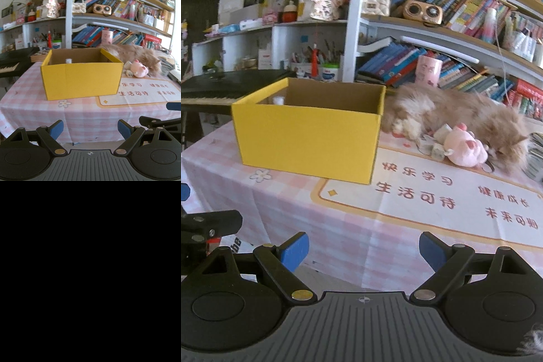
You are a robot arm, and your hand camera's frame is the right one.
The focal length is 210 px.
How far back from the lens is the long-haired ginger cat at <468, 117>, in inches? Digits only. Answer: 19.6
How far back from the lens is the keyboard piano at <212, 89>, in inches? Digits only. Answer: 27.8
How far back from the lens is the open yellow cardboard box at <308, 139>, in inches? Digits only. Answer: 11.4
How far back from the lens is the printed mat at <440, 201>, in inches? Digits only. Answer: 12.6
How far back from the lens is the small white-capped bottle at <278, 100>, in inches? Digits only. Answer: 11.2
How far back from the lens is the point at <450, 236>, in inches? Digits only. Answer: 10.4
